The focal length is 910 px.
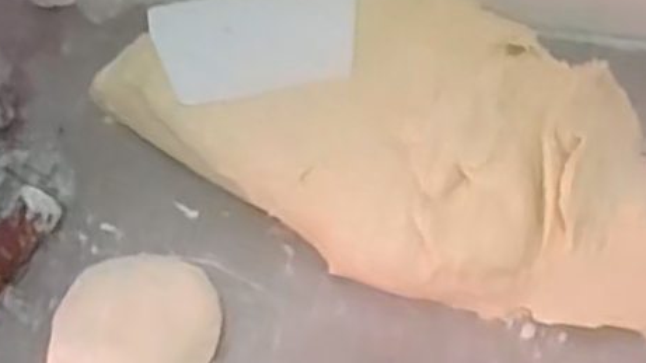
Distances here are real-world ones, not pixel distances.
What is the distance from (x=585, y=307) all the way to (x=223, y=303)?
0.229 metres

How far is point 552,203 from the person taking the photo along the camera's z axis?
0.568 metres

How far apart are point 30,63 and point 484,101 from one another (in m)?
0.369

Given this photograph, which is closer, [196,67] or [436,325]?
[436,325]

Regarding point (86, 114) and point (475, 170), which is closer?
point (475, 170)

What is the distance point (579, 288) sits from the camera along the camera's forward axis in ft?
1.843

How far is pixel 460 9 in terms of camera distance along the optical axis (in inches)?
27.43

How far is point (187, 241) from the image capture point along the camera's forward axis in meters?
0.627

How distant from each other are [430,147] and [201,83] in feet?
0.563

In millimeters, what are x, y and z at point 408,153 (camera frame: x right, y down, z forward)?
(55, -18, 586)

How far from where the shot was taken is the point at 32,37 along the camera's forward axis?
30.07 inches

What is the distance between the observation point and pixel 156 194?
0.641 metres

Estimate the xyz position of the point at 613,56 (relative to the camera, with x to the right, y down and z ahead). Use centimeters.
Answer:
(23.4, -10.0, 72.2)

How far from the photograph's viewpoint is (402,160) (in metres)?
0.584

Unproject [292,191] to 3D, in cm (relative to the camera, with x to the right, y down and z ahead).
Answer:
(-2.0, 0.6, 60.0)

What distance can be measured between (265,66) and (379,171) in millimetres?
122

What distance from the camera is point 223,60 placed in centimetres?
64.8

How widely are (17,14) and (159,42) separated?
0.181 metres

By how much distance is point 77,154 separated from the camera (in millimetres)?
671

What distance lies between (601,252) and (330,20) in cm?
25.6

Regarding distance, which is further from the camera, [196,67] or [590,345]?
[196,67]
